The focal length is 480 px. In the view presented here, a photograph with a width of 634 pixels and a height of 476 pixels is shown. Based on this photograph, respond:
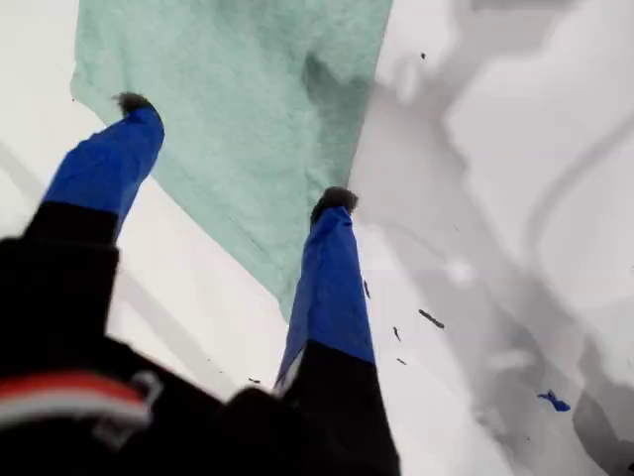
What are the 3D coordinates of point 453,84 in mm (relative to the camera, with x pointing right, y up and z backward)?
(64, 71, -224)

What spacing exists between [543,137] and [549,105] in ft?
0.044

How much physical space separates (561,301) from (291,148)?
0.525ft

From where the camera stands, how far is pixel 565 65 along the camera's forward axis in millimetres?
202

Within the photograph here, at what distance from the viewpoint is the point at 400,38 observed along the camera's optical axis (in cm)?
22.9

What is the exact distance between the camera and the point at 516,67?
210 mm

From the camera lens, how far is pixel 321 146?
26.7 centimetres

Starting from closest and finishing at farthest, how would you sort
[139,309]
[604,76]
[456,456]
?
[604,76] → [456,456] → [139,309]

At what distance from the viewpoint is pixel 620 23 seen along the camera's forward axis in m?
0.189

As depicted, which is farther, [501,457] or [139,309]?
[139,309]

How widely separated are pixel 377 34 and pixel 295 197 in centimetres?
10.1

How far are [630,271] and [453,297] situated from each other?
78 mm

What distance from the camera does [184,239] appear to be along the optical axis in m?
0.351

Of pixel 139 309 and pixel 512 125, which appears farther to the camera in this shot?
pixel 139 309

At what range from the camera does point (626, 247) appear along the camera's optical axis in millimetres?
211

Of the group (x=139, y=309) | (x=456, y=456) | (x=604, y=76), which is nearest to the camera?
(x=604, y=76)

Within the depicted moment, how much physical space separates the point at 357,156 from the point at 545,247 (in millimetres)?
101

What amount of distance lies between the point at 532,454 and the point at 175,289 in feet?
0.851

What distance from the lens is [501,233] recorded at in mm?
234

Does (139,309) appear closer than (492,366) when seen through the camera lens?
No

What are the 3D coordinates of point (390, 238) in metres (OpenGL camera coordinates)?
(0.041, 0.000, -0.262)

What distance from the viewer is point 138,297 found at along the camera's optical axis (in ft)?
1.294

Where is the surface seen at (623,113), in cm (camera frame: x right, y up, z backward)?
(12.4, 5.0, -19.7)
